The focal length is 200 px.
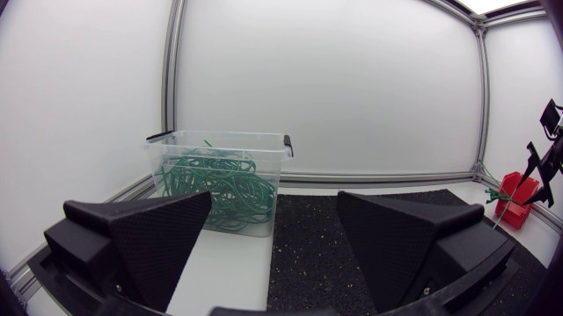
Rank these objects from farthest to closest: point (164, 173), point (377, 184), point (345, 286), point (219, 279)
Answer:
point (377, 184), point (164, 173), point (219, 279), point (345, 286)

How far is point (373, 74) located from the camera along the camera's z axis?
57.3cm

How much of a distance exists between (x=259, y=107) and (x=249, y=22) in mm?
290

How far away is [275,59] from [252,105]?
0.544ft

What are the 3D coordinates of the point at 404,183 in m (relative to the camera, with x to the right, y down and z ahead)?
(0.465, 0.142, 0.590)

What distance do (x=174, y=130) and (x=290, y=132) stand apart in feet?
1.265

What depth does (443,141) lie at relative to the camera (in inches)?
23.41

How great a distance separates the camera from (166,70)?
1.816ft

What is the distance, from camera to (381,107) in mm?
592

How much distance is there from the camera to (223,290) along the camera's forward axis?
213 millimetres

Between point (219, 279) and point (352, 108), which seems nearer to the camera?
point (219, 279)

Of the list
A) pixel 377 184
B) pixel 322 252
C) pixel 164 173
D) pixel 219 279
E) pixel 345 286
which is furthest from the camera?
pixel 377 184

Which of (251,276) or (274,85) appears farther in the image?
(274,85)

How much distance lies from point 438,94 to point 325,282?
76.8cm

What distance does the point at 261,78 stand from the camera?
1.961 ft

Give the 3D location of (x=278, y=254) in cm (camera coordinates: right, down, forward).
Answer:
(0.8, 18.1, 28.8)

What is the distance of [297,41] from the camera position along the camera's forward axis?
22.41 inches

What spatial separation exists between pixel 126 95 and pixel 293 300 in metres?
0.559

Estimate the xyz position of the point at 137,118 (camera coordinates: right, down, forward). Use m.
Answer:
(-0.379, -0.068, 0.463)

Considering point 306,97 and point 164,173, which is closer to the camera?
point 164,173

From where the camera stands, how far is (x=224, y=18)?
563mm

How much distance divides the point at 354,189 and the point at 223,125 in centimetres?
47.1

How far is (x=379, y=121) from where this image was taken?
601mm
